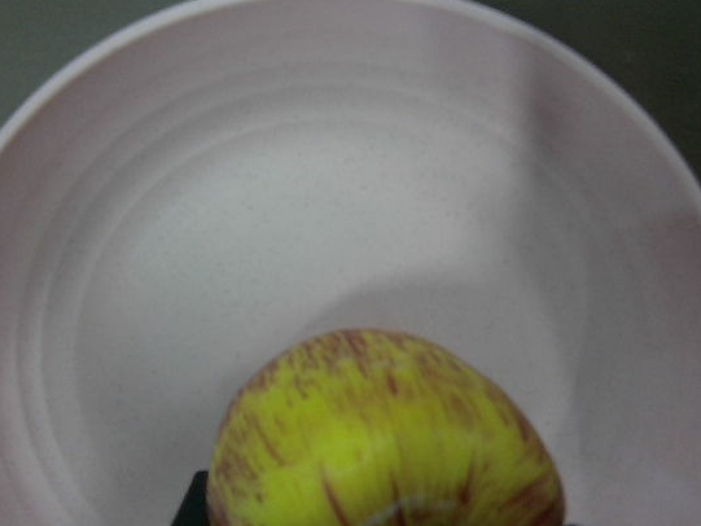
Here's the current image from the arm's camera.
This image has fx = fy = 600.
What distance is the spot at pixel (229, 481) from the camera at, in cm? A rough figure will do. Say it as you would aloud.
eleven centimetres
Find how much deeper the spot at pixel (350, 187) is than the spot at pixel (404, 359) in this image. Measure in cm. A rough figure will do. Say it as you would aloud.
four centimetres
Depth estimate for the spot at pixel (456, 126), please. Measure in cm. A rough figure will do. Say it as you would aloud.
fifteen centimetres
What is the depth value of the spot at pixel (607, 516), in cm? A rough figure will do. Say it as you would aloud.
sixteen centimetres
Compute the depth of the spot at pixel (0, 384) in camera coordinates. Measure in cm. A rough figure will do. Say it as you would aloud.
sixteen centimetres
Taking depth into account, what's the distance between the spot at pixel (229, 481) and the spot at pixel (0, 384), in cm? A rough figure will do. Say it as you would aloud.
eight centimetres
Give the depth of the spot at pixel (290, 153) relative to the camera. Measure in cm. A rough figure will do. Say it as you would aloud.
fifteen centimetres
